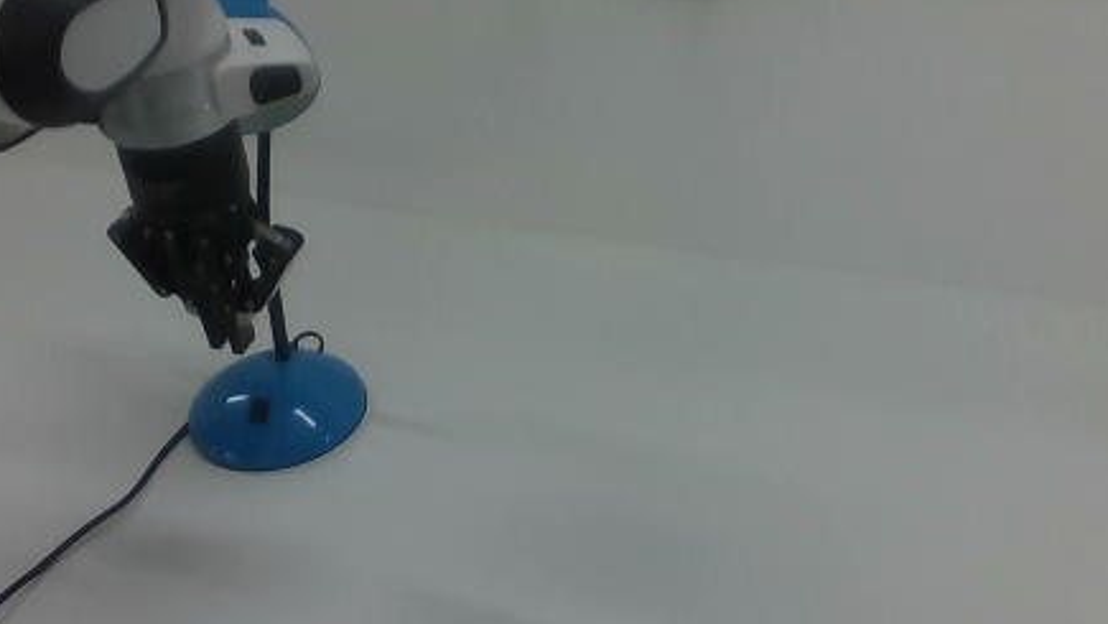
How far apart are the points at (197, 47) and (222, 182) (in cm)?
9.3
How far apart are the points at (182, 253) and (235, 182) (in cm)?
7.0
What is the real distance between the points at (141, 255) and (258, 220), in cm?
9.2
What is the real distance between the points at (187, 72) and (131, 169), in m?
0.082
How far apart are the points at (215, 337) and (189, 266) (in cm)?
6.4
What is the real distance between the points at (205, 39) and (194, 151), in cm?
7.0
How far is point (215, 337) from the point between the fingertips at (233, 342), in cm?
1.4
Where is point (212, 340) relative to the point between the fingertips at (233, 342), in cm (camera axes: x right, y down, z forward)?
-1.2, -0.2, -1.0
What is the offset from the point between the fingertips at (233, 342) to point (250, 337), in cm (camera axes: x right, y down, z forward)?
1.5, -0.4, -2.0
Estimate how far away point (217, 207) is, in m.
0.933
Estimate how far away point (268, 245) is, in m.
0.960
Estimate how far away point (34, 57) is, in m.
0.762
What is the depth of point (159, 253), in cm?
100.7
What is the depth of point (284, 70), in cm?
90.5
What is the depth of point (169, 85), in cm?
86.8
